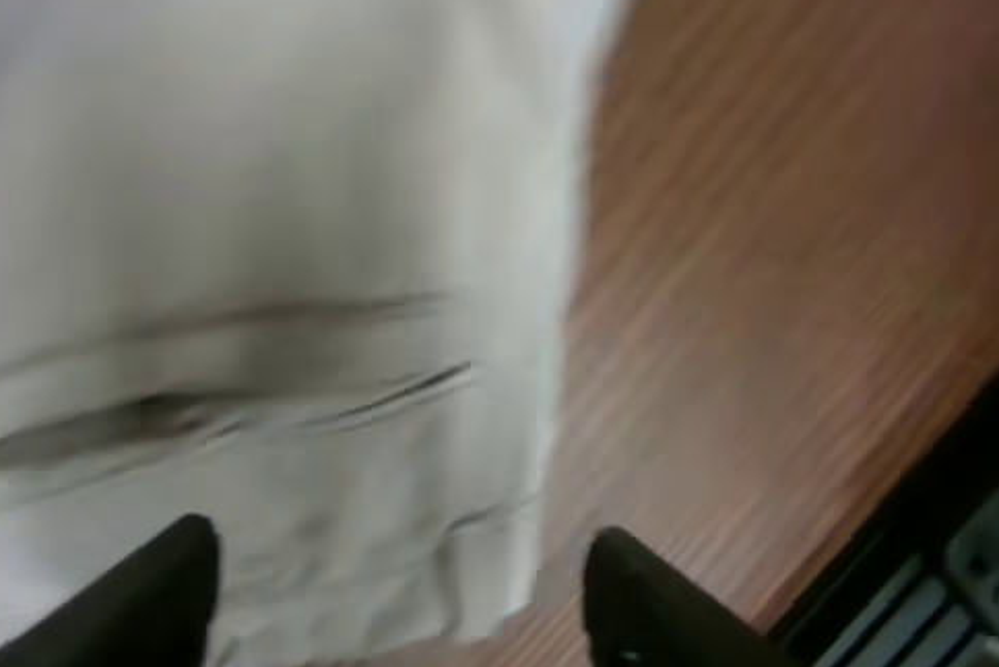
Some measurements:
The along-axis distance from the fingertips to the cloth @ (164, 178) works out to 91 millimetres.
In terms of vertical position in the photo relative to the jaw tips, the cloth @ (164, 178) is further up.
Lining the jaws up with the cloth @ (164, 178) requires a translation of 59 millimetres left and 30 millimetres up.
